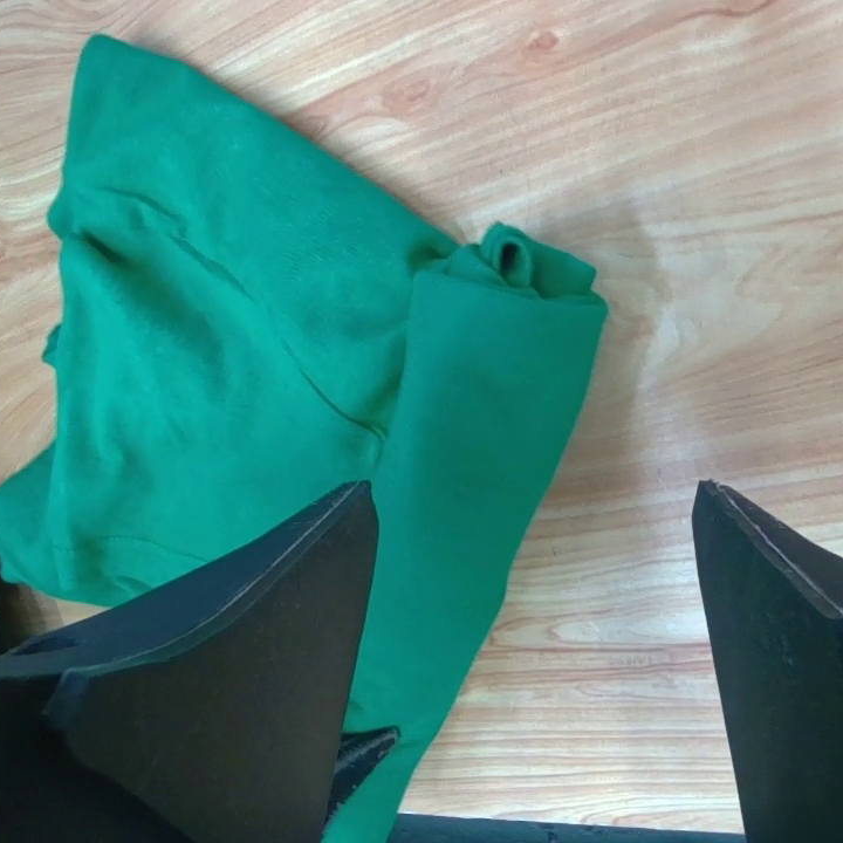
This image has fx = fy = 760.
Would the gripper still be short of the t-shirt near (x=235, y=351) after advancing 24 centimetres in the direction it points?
No.
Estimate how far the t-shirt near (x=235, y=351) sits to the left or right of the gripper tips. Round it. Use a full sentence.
The side offset from the fingertips to the t-shirt near (x=235, y=351) works out to 11 centimetres to the left.
